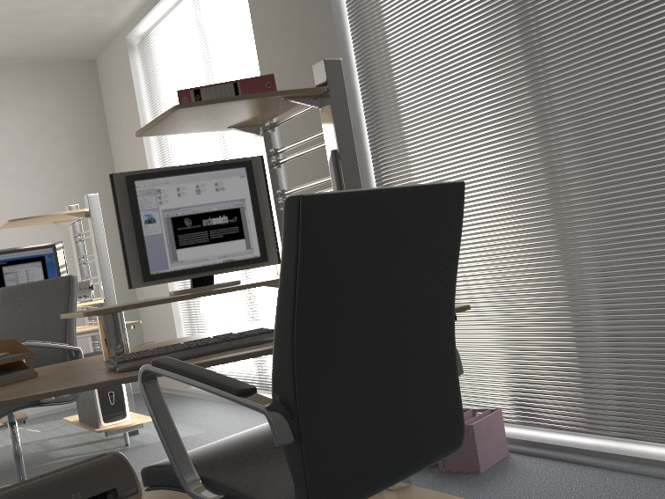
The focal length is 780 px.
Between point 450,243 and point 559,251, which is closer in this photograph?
point 450,243

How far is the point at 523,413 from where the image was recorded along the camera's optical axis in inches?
130

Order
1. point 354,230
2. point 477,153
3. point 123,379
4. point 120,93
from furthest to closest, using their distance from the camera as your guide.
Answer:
1. point 120,93
2. point 477,153
3. point 123,379
4. point 354,230

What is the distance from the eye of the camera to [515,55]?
3.10 m

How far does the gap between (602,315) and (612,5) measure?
1.09 m

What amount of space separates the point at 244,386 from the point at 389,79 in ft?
8.55

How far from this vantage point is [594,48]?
110 inches

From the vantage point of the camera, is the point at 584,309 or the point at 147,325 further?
the point at 147,325

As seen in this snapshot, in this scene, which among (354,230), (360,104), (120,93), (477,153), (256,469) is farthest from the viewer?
(120,93)

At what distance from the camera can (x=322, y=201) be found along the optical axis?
4.32 ft

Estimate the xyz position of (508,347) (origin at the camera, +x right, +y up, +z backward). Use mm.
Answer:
(744, -414, -3331)

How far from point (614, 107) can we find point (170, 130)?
1543mm

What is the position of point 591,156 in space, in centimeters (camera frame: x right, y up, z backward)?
(93, 33, -288)

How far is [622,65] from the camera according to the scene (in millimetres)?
2728

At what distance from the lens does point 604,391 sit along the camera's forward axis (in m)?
2.96

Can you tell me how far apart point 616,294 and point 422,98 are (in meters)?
1.26

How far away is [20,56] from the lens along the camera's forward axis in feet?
21.2

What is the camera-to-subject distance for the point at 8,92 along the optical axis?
21.2 ft

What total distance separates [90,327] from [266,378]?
120cm

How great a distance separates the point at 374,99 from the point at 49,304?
187 cm

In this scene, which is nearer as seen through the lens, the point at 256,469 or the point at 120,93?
the point at 256,469

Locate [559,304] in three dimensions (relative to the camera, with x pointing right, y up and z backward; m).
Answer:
(0.88, -0.21, -3.08)

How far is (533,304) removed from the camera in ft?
10.5
